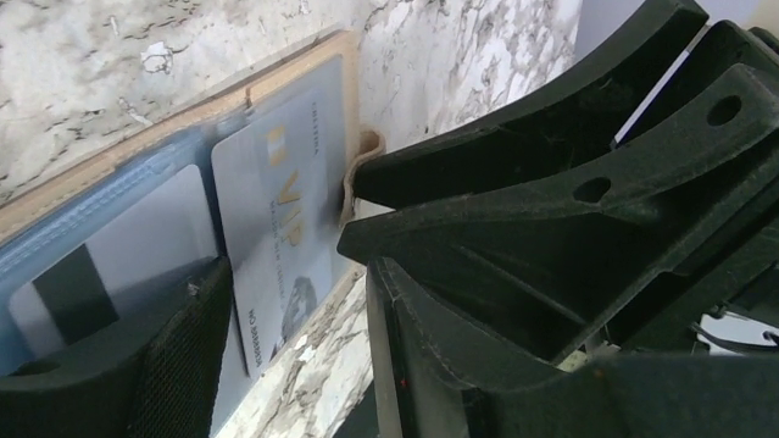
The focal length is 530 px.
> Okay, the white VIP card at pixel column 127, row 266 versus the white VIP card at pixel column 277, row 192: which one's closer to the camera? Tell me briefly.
Should be the white VIP card at pixel column 127, row 266.
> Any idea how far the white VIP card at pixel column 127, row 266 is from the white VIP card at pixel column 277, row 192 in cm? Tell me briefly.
Roughly 5.7 cm.
